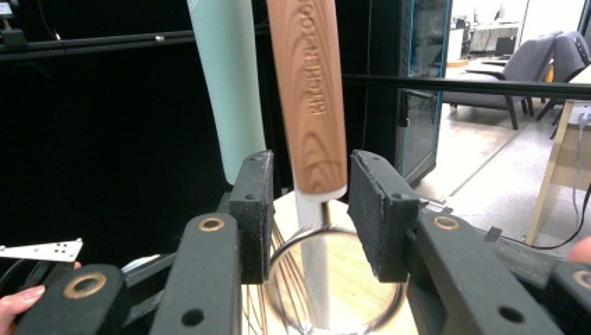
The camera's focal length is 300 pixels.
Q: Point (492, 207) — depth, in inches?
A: It's roughly 65.4 in from the lens.
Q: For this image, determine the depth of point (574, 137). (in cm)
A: It's about 113.2 cm away.
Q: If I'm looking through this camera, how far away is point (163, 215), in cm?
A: 126.6 cm, roughly.
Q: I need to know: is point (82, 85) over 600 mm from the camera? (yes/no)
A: Yes.
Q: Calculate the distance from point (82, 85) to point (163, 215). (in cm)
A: About 56.8 cm.
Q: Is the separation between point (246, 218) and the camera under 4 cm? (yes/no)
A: No.
